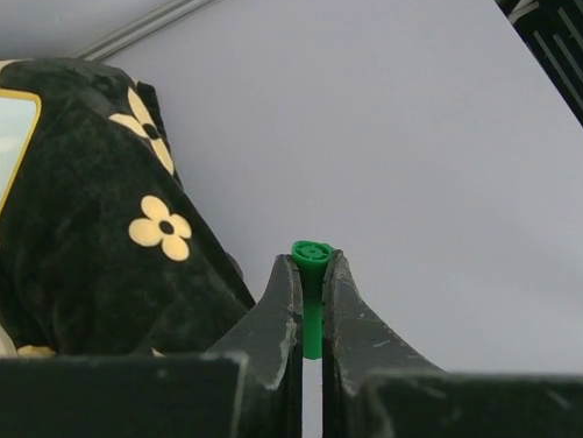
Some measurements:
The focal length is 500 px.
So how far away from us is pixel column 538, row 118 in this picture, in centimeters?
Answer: Depth: 87.2 cm.
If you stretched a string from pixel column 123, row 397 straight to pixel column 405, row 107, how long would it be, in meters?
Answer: 0.926 m or so.
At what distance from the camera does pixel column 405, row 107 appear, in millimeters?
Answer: It's 906 mm away.
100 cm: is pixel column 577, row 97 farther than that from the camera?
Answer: Yes
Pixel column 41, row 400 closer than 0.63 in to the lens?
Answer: No
